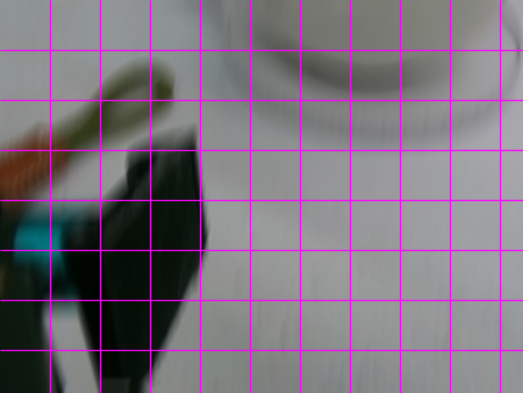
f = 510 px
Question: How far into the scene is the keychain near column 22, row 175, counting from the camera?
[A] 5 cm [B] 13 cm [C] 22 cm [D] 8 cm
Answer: [C] 22 cm

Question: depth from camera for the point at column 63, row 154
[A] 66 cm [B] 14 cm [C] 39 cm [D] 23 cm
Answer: [D] 23 cm

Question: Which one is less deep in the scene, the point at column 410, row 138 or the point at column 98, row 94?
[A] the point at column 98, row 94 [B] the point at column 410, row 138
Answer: [B] the point at column 410, row 138

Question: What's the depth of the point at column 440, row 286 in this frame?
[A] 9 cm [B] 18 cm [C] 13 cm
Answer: [B] 18 cm

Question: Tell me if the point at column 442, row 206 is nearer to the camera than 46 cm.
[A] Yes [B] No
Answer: [A] Yes

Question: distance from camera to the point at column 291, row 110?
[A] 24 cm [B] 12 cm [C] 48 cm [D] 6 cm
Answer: [A] 24 cm

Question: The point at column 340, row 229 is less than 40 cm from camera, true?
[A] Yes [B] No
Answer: [A] Yes

